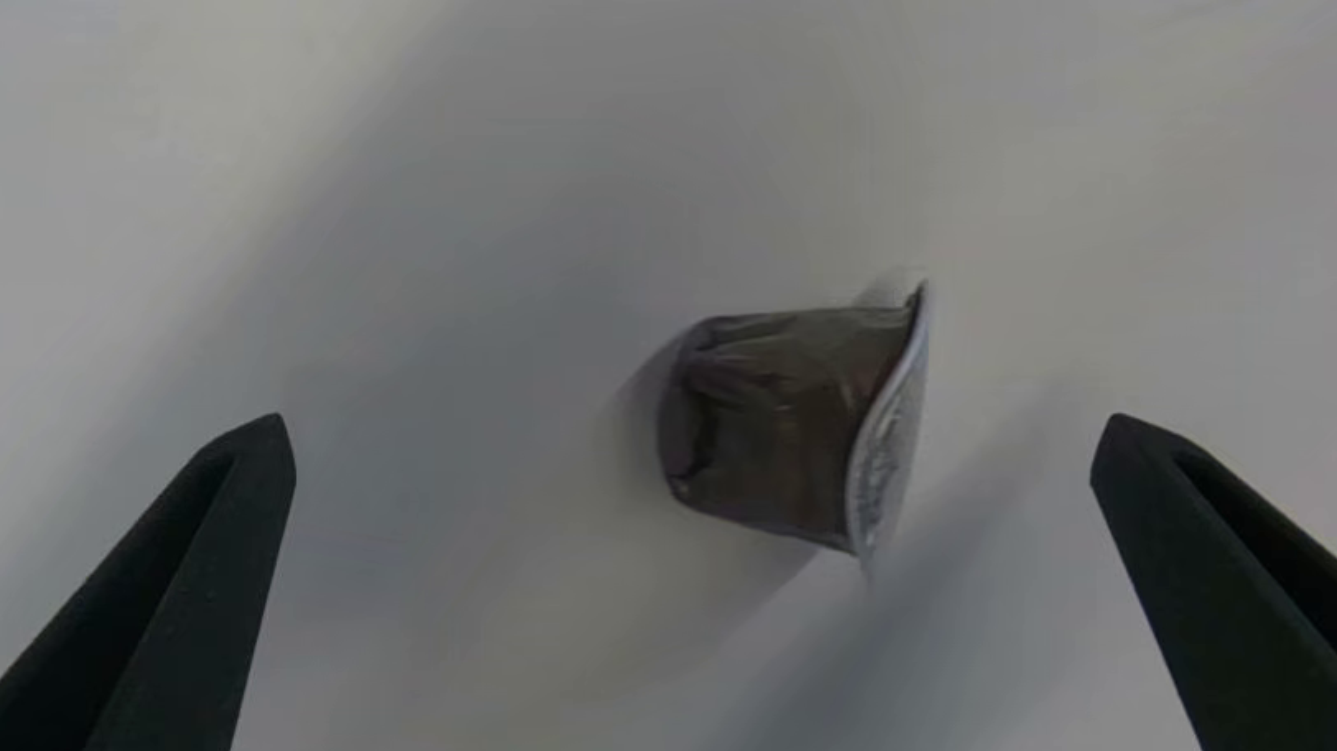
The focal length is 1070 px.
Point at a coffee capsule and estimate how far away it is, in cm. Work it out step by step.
Location: (786, 419)
Endpoints: (659, 389), (919, 428)
Apparent size = √((919 - 659)² + (428 - 389)²) = 263 px
True size ≈ 3.0 cm
Depth = focal length · true size / apparent size = 1070 · 3.0 / 263 = 12.2 cm
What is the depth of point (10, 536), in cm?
14.0
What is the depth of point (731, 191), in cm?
13.0
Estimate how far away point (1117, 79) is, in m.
0.13
